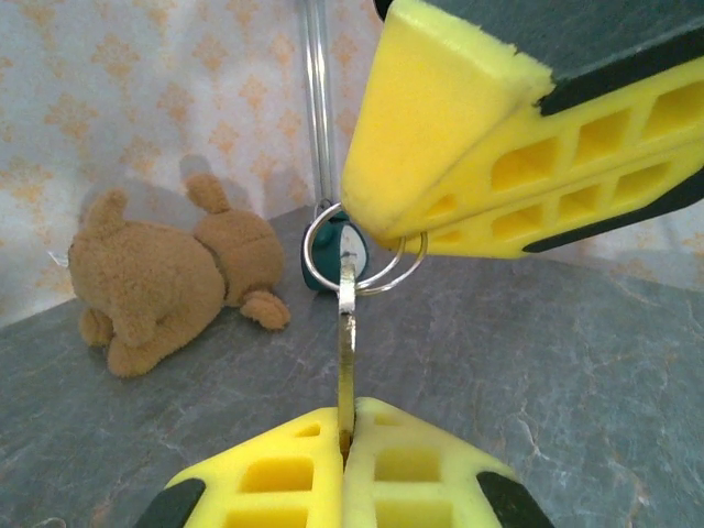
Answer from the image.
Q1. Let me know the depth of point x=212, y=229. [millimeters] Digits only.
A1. 495

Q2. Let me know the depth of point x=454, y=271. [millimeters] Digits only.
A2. 581

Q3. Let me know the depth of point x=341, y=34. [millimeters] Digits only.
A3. 743

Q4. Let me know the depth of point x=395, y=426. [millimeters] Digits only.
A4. 78

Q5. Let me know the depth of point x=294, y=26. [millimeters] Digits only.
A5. 750

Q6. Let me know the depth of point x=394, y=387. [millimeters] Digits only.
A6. 385

